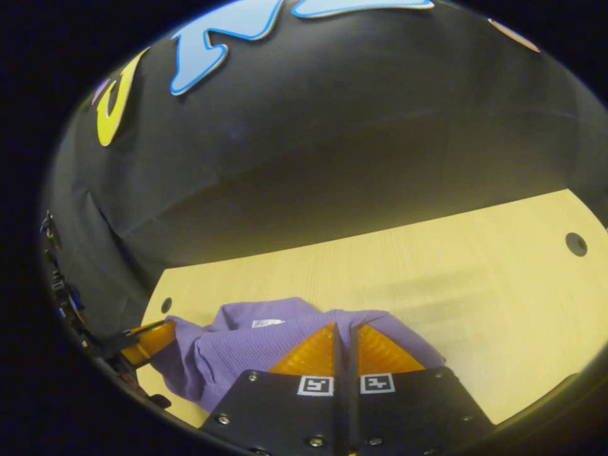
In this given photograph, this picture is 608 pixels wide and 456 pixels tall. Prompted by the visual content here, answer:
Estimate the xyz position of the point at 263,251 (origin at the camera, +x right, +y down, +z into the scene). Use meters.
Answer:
(-0.085, 0.054, 0.417)

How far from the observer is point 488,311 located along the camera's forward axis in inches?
5.63

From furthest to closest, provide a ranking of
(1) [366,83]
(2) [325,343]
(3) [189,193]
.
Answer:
(3) [189,193], (1) [366,83], (2) [325,343]

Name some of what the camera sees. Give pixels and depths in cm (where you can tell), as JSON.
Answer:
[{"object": "tag", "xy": [268, 322]}, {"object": "table", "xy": [476, 284], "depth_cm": 17.8}, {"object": "garment", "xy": [236, 348]}]

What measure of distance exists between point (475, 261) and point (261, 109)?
363mm

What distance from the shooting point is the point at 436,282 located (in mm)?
213

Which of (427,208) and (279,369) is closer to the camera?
(279,369)

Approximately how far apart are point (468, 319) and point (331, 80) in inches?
13.73

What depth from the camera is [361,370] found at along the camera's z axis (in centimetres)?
7.2

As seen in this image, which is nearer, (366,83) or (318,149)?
(366,83)

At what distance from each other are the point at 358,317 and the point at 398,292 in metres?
0.133

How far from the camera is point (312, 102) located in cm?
19.3

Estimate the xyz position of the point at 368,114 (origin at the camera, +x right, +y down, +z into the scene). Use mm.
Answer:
(67, -151, 194)

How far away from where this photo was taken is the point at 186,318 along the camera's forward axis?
35.4 centimetres

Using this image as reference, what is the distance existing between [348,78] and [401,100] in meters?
0.068

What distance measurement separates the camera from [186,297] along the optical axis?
1.350 feet

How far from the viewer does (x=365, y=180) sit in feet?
0.863

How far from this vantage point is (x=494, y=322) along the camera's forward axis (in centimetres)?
12.8
